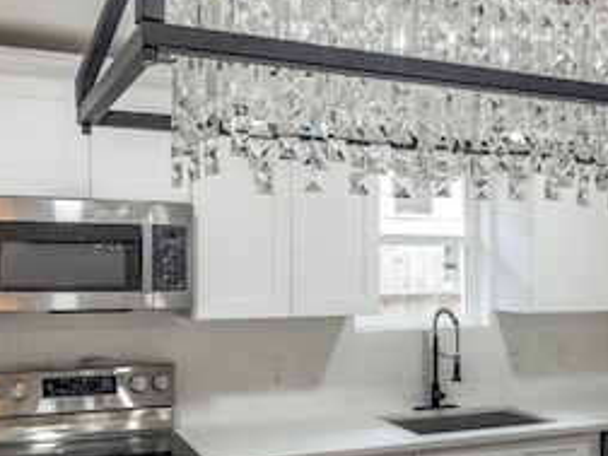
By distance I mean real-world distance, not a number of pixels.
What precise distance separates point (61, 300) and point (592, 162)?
2.06 m

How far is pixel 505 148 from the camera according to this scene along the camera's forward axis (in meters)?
1.36

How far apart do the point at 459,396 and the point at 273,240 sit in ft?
4.37

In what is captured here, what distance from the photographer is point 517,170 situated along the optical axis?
4.51ft

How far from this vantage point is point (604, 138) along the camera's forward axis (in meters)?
1.41

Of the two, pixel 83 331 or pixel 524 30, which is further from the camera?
pixel 83 331

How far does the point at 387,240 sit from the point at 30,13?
1.93 m

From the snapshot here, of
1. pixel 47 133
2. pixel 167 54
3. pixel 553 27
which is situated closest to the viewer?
pixel 167 54

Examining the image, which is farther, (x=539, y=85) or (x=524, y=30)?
(x=524, y=30)

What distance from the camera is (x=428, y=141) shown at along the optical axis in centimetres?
136

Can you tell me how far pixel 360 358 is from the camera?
391cm

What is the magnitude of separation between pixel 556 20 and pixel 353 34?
0.32 meters

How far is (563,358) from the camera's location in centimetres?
440

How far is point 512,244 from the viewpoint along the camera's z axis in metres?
4.06

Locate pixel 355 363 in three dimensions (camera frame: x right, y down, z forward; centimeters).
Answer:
(23, 59, 390)

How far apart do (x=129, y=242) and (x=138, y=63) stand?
227cm

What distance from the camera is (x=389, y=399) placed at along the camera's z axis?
3.96 metres

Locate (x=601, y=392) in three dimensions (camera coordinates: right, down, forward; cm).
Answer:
(153, 83, 449)

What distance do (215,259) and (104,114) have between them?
2.06 meters

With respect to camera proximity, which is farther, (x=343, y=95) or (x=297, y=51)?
(x=343, y=95)

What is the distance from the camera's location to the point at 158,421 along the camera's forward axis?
3415mm

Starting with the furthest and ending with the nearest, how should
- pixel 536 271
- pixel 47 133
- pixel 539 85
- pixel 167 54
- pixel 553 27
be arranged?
1. pixel 536 271
2. pixel 47 133
3. pixel 553 27
4. pixel 539 85
5. pixel 167 54

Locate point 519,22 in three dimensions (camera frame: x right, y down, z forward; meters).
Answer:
(0.32, -0.31, 1.26)
